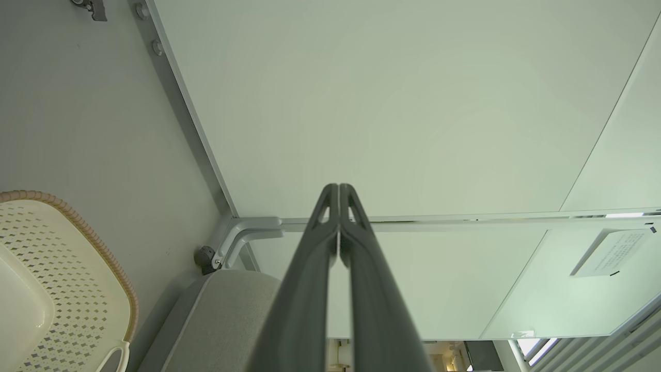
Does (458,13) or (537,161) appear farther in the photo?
(537,161)

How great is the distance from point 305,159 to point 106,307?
1.771ft

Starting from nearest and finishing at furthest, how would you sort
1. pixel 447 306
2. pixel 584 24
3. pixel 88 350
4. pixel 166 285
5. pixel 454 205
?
pixel 88 350 < pixel 584 24 < pixel 166 285 < pixel 454 205 < pixel 447 306

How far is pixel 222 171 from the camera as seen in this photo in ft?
2.63

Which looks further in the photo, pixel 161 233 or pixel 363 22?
pixel 161 233

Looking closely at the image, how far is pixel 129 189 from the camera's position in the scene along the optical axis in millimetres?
558

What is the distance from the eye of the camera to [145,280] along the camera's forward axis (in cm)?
58.9

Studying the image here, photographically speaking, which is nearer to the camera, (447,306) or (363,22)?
(363,22)

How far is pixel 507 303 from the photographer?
1.09 meters

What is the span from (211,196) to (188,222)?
0.497 ft

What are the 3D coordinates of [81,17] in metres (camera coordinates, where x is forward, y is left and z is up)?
(0.450, 0.479, 0.310)

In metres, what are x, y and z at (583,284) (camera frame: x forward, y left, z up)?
(0.995, -1.052, -0.439)

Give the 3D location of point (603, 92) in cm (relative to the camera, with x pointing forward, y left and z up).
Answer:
(57.7, -66.3, 21.1)

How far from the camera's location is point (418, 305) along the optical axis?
1.14 meters

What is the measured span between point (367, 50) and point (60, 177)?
653 millimetres

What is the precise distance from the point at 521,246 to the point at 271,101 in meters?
0.99

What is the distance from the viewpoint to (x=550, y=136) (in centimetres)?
65.2

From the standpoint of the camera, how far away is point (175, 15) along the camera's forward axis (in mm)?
561

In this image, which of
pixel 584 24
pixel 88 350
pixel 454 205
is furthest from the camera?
pixel 454 205

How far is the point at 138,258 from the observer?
572 millimetres

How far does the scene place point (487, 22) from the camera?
1.723ft

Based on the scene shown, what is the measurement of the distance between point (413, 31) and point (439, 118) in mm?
224

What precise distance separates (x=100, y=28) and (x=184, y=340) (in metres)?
0.70
